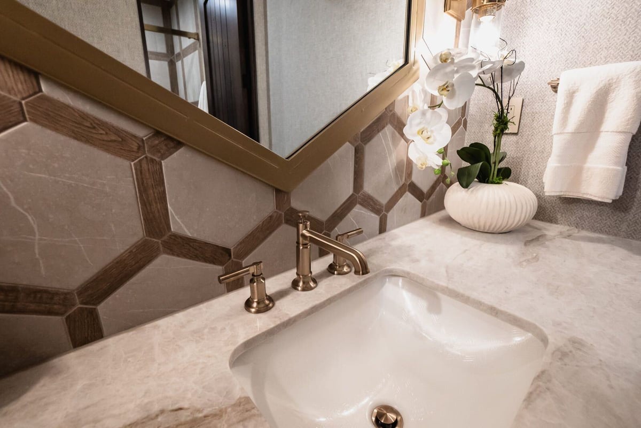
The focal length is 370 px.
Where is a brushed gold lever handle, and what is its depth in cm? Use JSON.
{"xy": [255, 287], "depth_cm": 57.8}
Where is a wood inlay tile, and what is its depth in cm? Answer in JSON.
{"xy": [83, 127], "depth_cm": 46.1}
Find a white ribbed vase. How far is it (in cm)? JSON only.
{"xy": [491, 206], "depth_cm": 85.9}
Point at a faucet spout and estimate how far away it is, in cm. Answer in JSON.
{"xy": [339, 250], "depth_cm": 58.1}
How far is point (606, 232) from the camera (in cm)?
88.0
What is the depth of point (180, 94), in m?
0.52
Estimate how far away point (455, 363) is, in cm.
58.9
